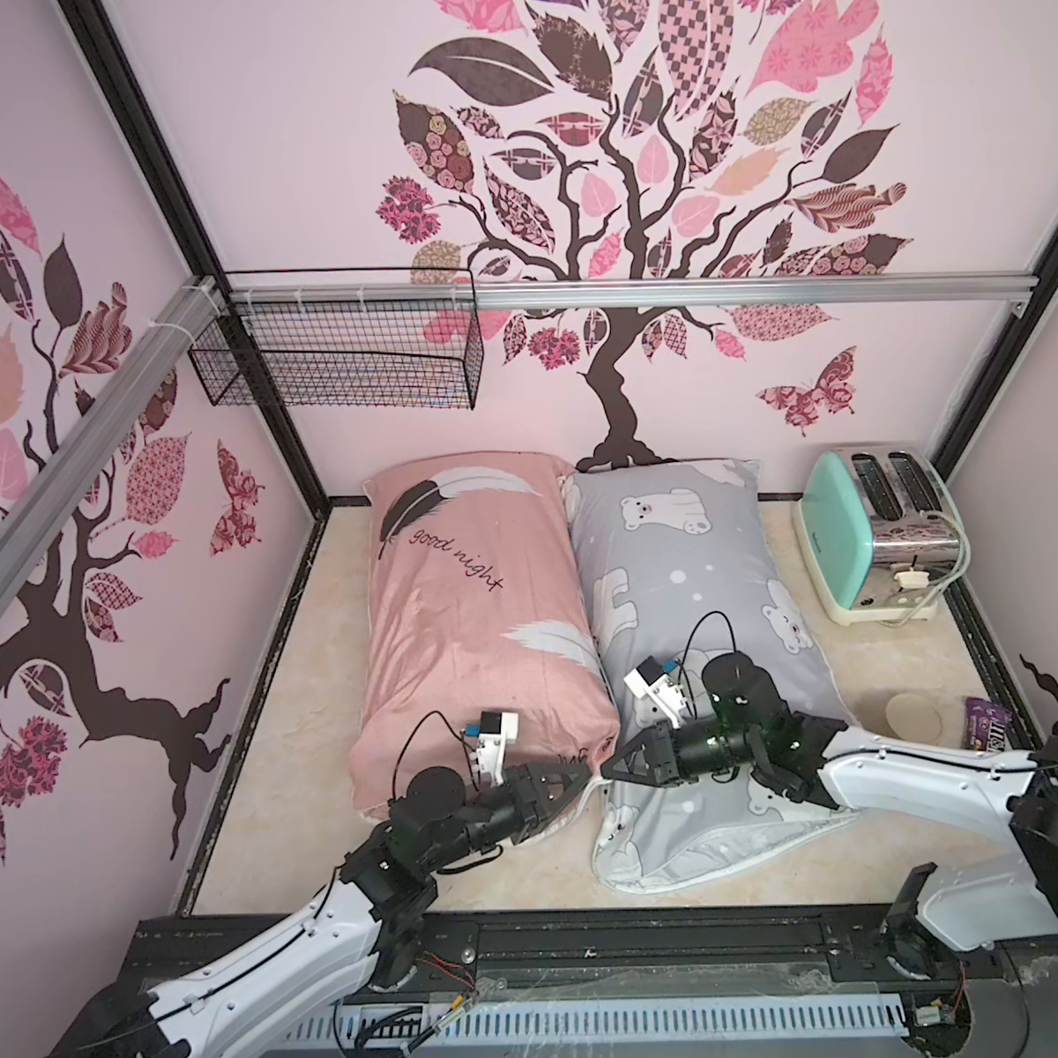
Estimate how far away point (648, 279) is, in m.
0.960
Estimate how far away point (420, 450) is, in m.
1.206
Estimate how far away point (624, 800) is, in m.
0.824
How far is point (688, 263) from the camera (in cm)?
94.4
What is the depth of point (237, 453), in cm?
99.4
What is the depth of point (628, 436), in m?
1.189
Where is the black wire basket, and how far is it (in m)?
(350, 344), 0.978 m
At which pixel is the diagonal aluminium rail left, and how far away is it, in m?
(193, 310), 0.846 m
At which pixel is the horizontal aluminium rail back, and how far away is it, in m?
(364, 292), 0.927 m
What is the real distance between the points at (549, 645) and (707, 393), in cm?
55.3
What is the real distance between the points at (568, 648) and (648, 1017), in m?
0.433
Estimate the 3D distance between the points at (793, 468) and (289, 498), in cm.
95.6
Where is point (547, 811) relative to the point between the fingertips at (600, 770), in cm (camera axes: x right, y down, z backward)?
-5.9, 2.7, 5.6
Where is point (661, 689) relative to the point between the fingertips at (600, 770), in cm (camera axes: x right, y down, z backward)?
7.2, -9.4, -0.3
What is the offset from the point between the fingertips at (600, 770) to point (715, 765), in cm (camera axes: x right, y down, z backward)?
12.5, -2.3, 5.5
